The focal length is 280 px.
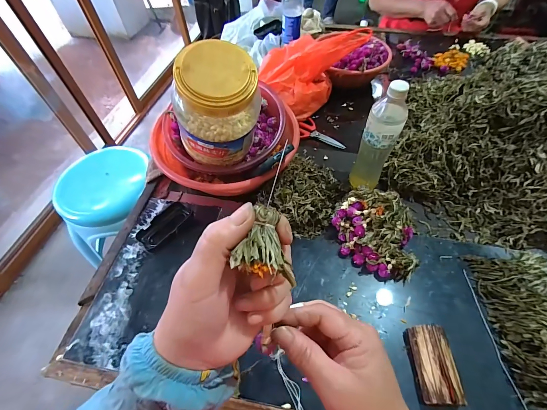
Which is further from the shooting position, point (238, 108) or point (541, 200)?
point (541, 200)

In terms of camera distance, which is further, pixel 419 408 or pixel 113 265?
pixel 113 265

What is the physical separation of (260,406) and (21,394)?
1.093 m

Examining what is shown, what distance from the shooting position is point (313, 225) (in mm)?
533

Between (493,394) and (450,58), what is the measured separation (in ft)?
2.959

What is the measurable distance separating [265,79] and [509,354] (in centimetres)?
72.3

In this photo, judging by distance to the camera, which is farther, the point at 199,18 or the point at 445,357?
the point at 199,18

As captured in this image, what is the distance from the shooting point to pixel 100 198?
2.771 ft

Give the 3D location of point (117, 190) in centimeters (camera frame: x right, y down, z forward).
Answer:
(-49.1, -4.7, 86.8)

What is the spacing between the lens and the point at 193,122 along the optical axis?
1.510ft

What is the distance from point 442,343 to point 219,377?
13.09 inches

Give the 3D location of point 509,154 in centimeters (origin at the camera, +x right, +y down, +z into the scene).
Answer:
(46.1, -9.8, 54.1)

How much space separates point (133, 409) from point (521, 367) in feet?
1.617

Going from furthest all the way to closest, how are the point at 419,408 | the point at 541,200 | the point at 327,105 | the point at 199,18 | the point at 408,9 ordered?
the point at 199,18 → the point at 408,9 → the point at 327,105 → the point at 541,200 → the point at 419,408

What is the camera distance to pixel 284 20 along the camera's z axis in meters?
0.820

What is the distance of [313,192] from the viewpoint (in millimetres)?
529

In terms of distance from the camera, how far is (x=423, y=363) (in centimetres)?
38.8

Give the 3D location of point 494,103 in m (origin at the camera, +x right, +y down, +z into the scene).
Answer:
(0.438, -0.202, 0.548)

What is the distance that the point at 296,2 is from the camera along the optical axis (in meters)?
0.798

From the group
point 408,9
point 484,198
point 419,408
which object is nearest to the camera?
point 419,408

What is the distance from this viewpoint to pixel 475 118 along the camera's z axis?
563mm

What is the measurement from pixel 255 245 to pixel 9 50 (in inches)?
59.82

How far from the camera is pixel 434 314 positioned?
44.6 centimetres
